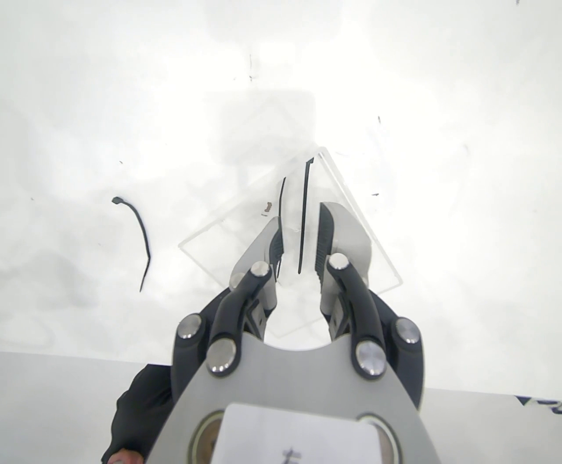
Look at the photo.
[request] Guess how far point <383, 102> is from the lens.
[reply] 11 centimeters
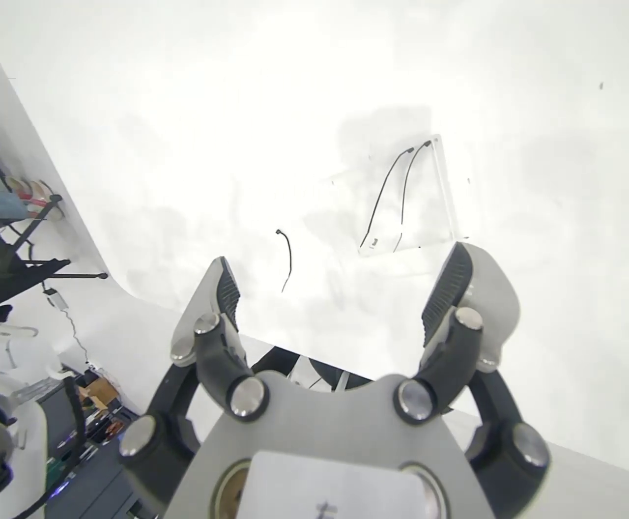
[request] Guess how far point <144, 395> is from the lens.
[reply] 268 centimeters
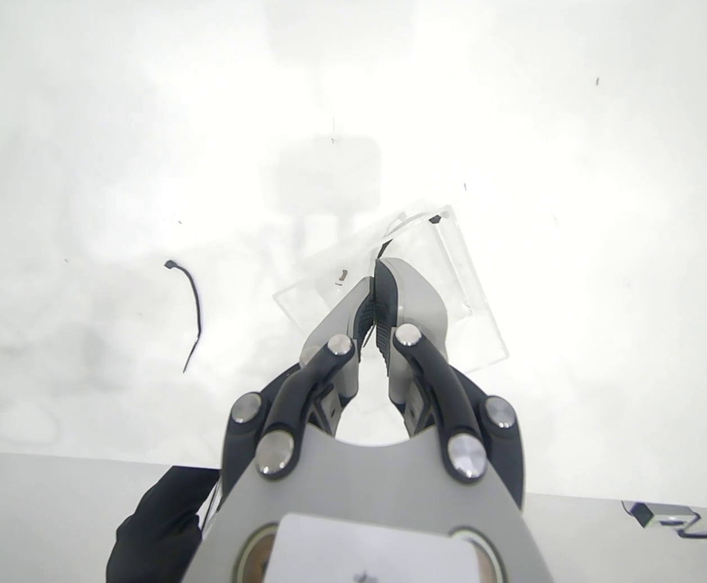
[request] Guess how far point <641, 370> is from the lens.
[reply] 18 centimeters
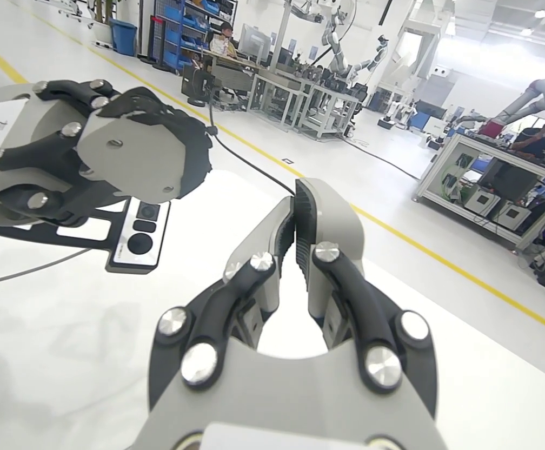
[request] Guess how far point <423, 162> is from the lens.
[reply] 436 centimeters
